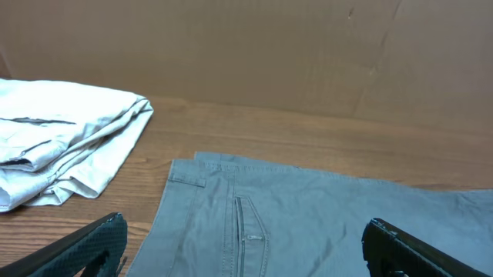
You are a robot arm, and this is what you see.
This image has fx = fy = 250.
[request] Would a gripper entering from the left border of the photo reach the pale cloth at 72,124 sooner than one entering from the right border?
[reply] Yes
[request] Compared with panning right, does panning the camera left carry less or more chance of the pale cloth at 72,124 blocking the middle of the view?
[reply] More
